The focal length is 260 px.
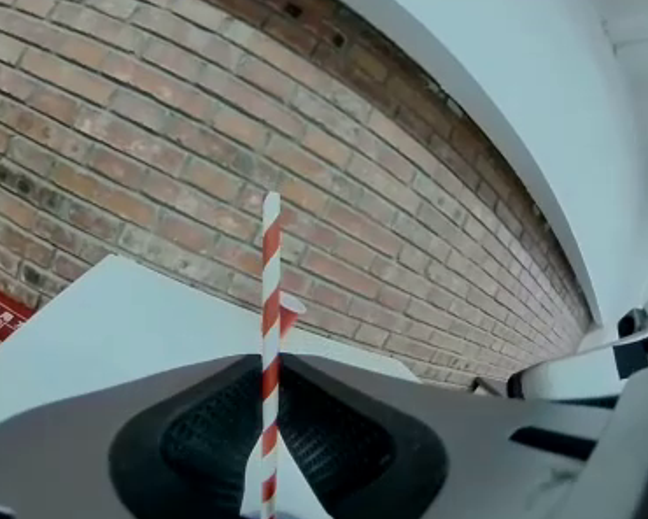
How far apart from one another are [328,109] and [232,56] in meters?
0.236

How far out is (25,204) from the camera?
326 mm

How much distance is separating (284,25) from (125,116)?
15.32 inches

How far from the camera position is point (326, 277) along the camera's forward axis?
65.5 centimetres

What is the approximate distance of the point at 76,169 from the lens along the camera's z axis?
0.358m

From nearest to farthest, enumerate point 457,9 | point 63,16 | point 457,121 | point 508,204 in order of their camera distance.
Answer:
point 63,16
point 457,9
point 457,121
point 508,204

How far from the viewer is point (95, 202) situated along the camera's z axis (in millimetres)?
393

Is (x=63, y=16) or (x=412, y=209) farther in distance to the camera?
(x=412, y=209)

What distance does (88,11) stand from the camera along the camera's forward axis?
0.261 m

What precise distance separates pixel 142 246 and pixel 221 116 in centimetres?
31.2

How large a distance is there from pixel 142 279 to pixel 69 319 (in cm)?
20.1

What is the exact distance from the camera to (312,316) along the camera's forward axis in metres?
0.673

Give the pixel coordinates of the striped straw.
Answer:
[272,344]

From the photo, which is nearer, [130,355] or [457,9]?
[130,355]

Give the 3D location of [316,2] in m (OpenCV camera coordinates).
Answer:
(0.009, -0.575, 0.445)

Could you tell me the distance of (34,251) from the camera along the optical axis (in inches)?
14.12

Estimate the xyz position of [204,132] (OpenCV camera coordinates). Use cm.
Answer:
(-22.9, -24.8, 44.4)

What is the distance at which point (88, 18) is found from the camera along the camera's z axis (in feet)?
0.876
